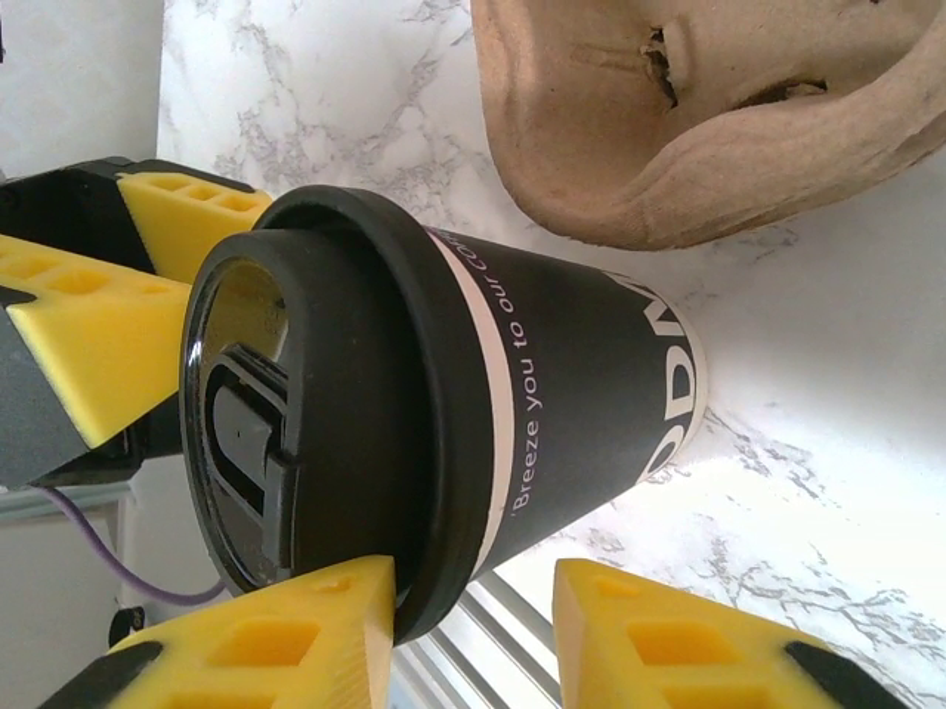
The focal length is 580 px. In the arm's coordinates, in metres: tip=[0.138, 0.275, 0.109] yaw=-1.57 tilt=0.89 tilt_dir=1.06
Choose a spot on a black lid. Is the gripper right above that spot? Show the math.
Black lid: pixel (294, 414)
Where the gripper would land: (476, 583)
Error right in the picture ≈ -0.012 m
Error up in the picture ≈ 0.029 m
Picture right, in the arm's axes = (cos(yaw), sin(yaw)) = (cos(-1.57), sin(-1.57)) = (0.001, -1.000)
Picture up, in the arm's axes = (-sin(yaw), cos(yaw)) = (1.000, 0.001)
Move = error right × picture right + error up × picture up = -0.012 × (0.001, -1.000) + 0.029 × (1.000, 0.001) = (0.029, 0.012) m
Target = tip + move = (0.138, 0.275) + (0.029, 0.012) = (0.167, 0.287) m
Length of the move = √(0.029² + 0.012²) = 0.031 m
Lined up (within 0.02 m)? 0.031 ≥ 0.02, so no
